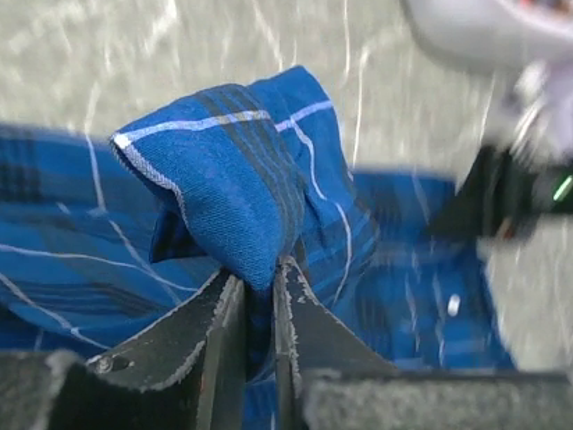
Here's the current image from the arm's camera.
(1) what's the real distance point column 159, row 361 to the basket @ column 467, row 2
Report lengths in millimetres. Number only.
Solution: 742
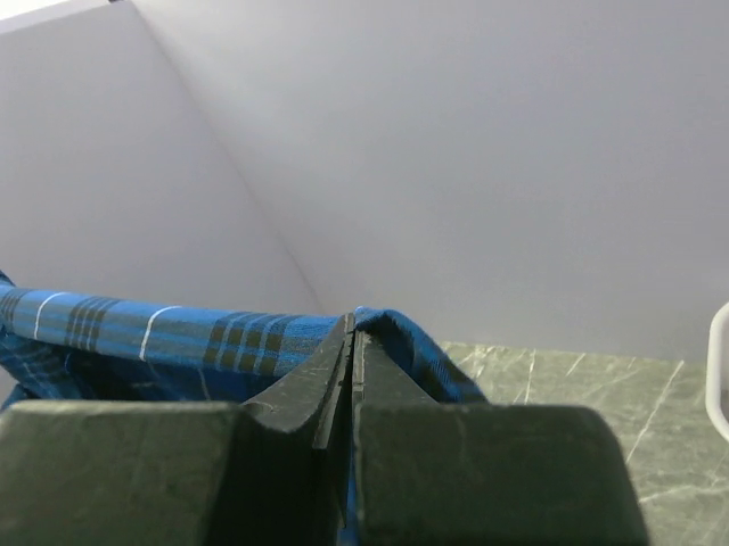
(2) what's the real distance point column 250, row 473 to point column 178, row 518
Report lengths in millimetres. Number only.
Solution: 9
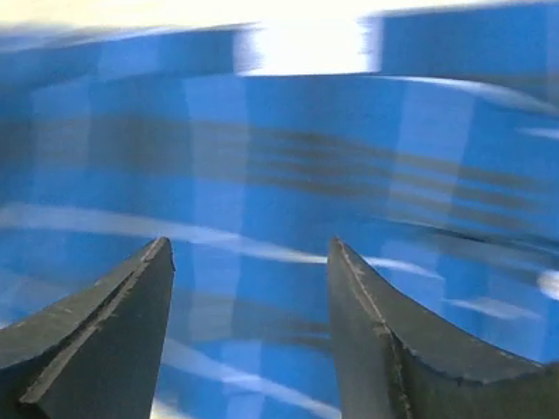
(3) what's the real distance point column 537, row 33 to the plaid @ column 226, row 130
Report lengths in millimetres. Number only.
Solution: 168
